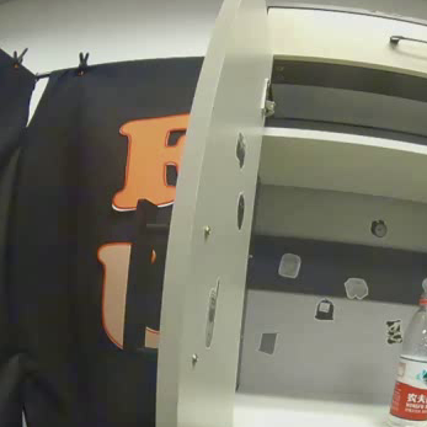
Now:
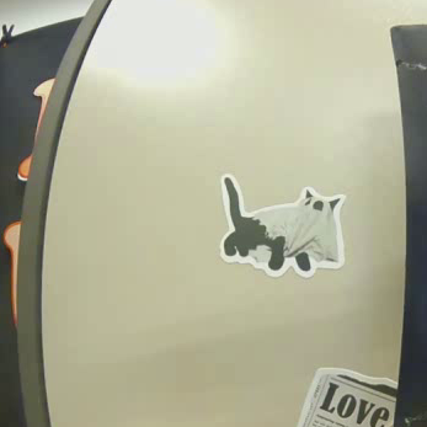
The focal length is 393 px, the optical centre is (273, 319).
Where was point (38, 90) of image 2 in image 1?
[126, 128]
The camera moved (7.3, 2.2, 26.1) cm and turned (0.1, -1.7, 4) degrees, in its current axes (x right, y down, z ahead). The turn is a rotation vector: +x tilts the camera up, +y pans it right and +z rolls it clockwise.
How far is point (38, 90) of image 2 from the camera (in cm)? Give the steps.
Same point in image 1: (126, 128)
Lens distortion: too large to triangulate
Depth by eye: about 52.7 cm
